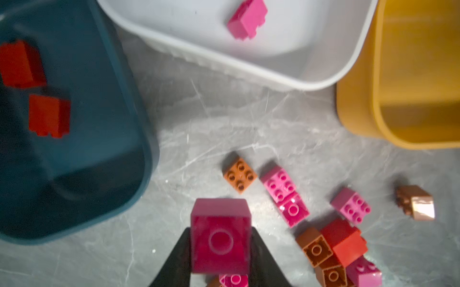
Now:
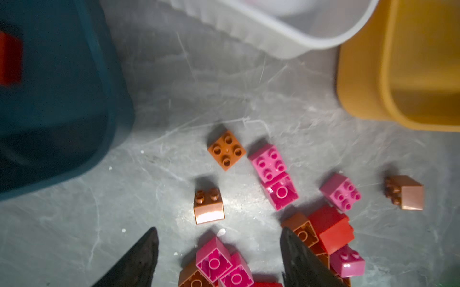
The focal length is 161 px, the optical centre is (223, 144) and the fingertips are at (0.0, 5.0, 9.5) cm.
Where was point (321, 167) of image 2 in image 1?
[329, 182]
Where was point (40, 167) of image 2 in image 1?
[86, 200]
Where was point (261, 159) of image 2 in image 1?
[272, 181]
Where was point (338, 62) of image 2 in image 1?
[336, 87]
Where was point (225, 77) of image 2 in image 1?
[234, 111]
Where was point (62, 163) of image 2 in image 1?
[102, 196]
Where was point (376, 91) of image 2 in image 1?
[370, 117]
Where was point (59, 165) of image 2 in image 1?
[101, 198]
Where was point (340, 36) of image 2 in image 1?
[329, 79]
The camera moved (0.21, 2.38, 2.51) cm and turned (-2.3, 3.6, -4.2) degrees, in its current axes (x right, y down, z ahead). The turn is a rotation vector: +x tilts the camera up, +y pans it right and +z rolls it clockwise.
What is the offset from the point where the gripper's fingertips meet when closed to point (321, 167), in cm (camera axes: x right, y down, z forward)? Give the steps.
Match in image 1: (329, 182)
Lens distortion: small
Corrected for the turn = (329, 182) rotated by (2.3, -3.6, 4.2) degrees = (312, 181)
Shift in y = 181 − 167 = 14 px
Pixels from centre = 181 − 144 = 37 px
Depth = (focal length × move down − pixels from centre × move ahead) / shift = (161 × 2.38 − 37 × 2.51) / 14 = (383.18 − 92.87) / 14 = 290.31 / 14 = 20.7 cm
Right of the camera ≈ 12.7 cm
Down from the camera ≈ 2.7 cm
From the fingertips = (right, down, depth) − fingertips = (12.7, 2.7, 20.7) − (0.0, 5.0, 9.5) = (12.7, -2.3, 11.2) cm
If I closed now, would that point be between the fingertips? no
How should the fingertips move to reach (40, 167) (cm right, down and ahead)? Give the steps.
Match in image 1: (86, 200)
Lens distortion: small
Corrected for the turn = (86, 200) rotated by (2.3, -3.6, 4.2) degrees = (66, 185)
Shift in x = 66 − 40 = 26 px
Pixels from centre = 66 − 223 = -157 px
Depth = (focal length × move right − pixels from centre × move ahead) / shift = (161 × 0.21 − (-157) × 2.51) / 26 = (33.81 − (-394.07)) / 26 = 427.88 / 26 = 16.5 cm
Right of the camera ≈ -18.8 cm
Down from the camera ≈ 2.2 cm
From the fingertips = (right, down, depth) − fingertips = (-18.8, 2.2, 16.5) − (0.0, 5.0, 9.5) = (-18.8, -2.8, 7.0) cm
If I closed now, would that point be between the fingertips? no
